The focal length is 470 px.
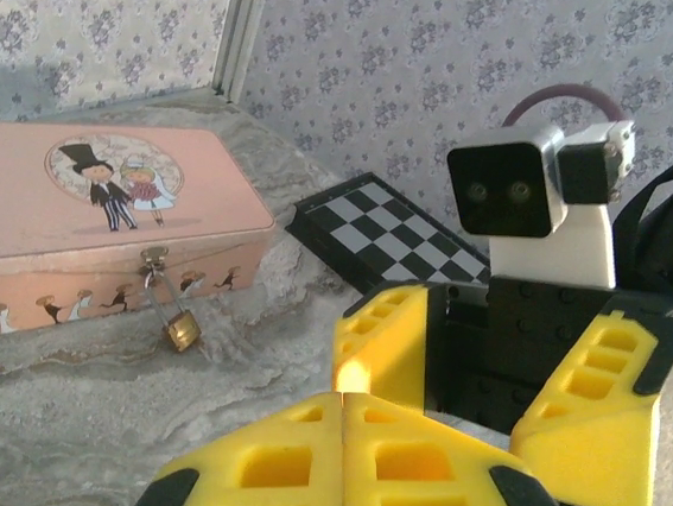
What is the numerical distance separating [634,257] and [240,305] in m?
0.351

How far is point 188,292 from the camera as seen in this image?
1.469 feet

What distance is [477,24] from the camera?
0.625 meters

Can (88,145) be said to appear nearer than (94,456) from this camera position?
No

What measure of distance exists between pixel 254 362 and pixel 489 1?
21.45 inches

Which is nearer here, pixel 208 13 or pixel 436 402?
pixel 436 402

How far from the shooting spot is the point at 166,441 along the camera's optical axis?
352mm

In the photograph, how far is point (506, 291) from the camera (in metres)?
0.197

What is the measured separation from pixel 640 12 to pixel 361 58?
0.371 m

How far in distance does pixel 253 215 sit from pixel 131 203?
0.358ft

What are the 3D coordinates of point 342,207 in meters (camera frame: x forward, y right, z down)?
(0.602, 0.008, -0.059)

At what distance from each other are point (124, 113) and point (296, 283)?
366mm

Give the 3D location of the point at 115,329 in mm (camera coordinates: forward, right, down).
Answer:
(403, -192, 67)

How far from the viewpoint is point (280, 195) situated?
64.6 centimetres

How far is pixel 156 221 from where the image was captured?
396 millimetres

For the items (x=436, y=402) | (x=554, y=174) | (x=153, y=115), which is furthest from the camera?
(x=153, y=115)

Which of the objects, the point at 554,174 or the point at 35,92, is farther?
the point at 35,92

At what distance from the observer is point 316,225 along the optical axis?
0.557 metres

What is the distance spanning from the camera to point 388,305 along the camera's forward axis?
0.195 meters

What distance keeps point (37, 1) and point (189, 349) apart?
436 millimetres

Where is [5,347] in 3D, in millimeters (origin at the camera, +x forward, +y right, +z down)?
(357, -257, 73)

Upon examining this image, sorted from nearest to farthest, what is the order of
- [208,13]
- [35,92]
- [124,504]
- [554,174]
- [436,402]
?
1. [554,174]
2. [436,402]
3. [124,504]
4. [35,92]
5. [208,13]

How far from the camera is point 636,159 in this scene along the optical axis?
0.593 meters
